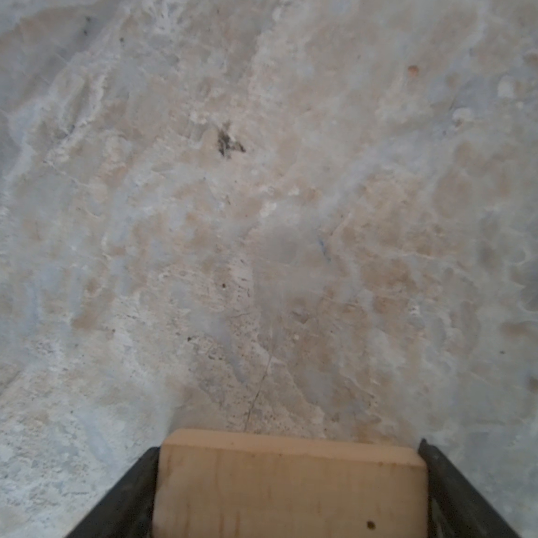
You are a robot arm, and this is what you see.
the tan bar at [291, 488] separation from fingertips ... 14 millimeters
